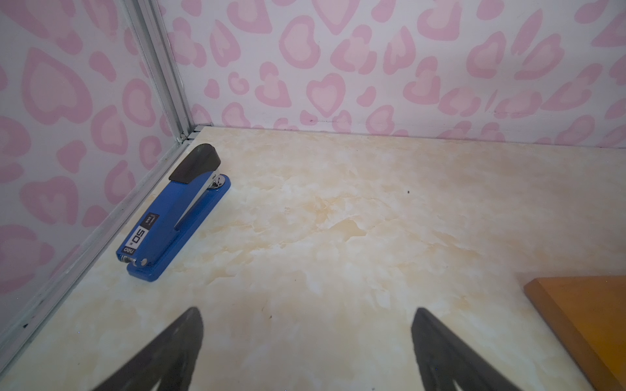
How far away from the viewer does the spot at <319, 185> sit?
31.8 cm.

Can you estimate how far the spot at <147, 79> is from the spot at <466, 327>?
It's about 54.8 cm.

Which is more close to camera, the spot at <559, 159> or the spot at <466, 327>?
Pretty sure it's the spot at <466, 327>.

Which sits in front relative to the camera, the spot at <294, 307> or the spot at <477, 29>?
It looks like the spot at <294, 307> is nearer.

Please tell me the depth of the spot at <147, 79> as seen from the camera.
38.3 cm from the camera.

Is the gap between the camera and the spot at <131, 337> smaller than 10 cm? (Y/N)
N.

